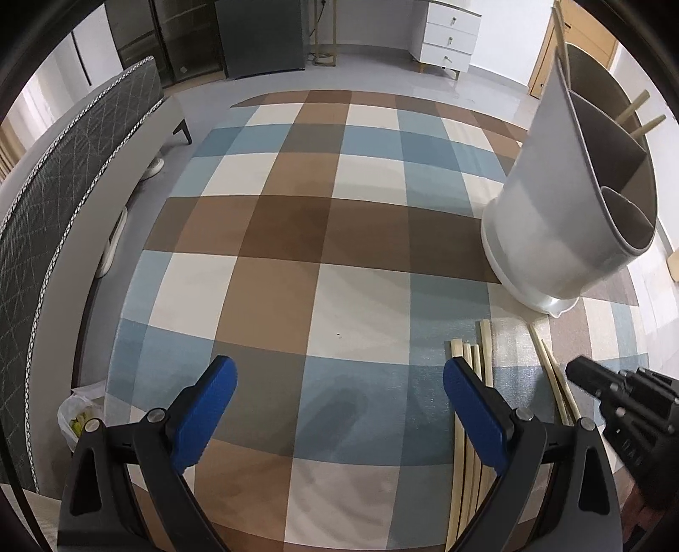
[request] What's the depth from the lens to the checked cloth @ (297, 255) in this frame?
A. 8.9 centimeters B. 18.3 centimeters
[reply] B
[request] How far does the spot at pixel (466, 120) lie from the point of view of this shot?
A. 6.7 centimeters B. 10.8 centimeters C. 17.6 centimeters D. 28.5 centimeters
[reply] D
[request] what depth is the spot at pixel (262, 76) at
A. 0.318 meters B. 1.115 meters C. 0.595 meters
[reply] B
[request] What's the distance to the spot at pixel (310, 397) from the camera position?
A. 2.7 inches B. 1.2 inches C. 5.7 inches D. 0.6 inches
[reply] C
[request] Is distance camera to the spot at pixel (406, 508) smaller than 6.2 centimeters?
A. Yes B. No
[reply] B
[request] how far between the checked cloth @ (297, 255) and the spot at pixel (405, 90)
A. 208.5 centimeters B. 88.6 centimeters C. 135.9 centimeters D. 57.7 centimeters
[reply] C
